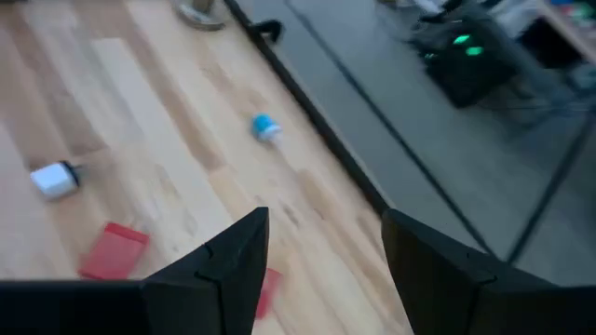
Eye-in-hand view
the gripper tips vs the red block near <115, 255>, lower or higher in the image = higher
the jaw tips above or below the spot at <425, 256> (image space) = above
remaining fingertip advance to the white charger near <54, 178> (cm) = 19.9
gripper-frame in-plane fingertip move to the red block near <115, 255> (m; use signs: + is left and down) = [+0.201, +0.136]
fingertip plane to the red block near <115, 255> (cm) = 16.2
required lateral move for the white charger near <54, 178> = left
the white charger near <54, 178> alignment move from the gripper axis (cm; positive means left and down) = [+27.3, +6.5]
